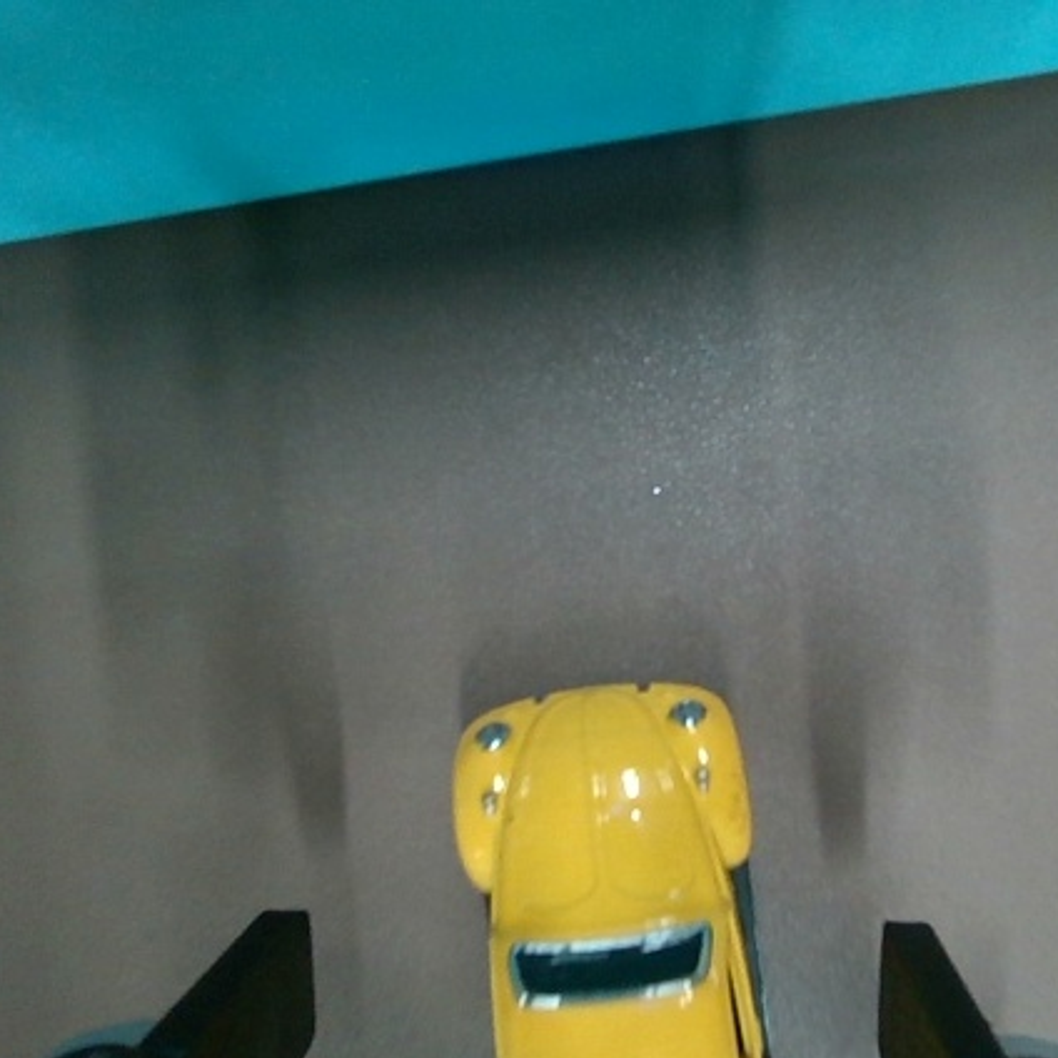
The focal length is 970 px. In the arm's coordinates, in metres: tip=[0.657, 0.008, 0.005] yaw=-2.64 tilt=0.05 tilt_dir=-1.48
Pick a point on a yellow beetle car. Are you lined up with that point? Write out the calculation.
Yellow beetle car: at (615, 964)
Where the gripper would land: (598, 975)
Gap right in the image ~ 0.004 m
Gap up in the image ~ 0.014 m
Image right, in the arm's axes = (cos(yaw), sin(yaw)) = (cos(-2.64), sin(-2.64)) = (-0.877, -0.481)
Image up, in the arm's axes = (-sin(yaw), cos(yaw)) = (0.481, -0.877)
Move = gap right * image right + gap up * image up = 0.004 * (-0.877, -0.481) + 0.014 * (0.481, -0.877) = (0.003, -0.014) m
Goal = tip + move = (0.657, 0.008) + (0.003, -0.014) = (0.660, -0.006) m
Distance to move = sqrt(0.003**2 + (-0.014)**2) = 0.014 m
Lined up (within 0.02 m)? 0.014 < 0.02, so yes
